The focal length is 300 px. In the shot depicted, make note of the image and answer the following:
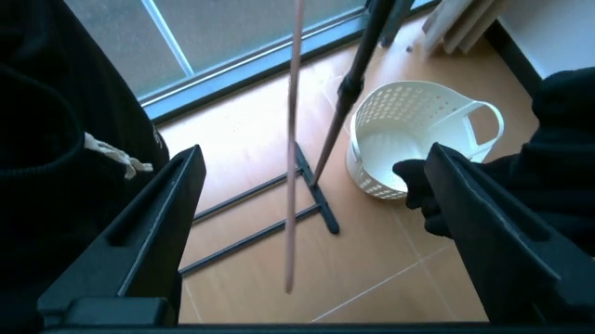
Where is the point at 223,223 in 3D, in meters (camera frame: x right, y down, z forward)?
(-0.270, 0.216, 1.175)

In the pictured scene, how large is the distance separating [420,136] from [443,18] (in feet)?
1.49

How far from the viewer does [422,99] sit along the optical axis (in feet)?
3.47

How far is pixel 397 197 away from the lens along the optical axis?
1.11 metres

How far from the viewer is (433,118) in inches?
43.01

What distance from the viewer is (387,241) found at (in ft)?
3.79

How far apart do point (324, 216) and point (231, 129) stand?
1.754 feet

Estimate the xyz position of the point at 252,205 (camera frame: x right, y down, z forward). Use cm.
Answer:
(-16.0, 14.9, 119.3)

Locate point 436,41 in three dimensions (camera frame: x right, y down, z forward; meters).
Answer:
(0.610, -0.539, 1.275)

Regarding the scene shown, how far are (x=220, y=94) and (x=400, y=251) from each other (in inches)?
38.73

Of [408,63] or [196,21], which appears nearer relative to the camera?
[196,21]

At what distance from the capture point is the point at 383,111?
1168mm

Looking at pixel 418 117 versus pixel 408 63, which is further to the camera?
pixel 408 63

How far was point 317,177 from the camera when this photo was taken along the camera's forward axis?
3.387 ft

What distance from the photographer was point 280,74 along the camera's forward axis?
4.464 ft

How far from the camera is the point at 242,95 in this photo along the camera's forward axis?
4.371 ft

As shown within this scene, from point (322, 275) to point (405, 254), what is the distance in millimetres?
328

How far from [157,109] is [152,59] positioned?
0.21 meters

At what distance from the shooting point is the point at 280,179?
1.21m

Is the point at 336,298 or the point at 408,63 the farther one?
the point at 408,63

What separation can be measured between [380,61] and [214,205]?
97.5 cm
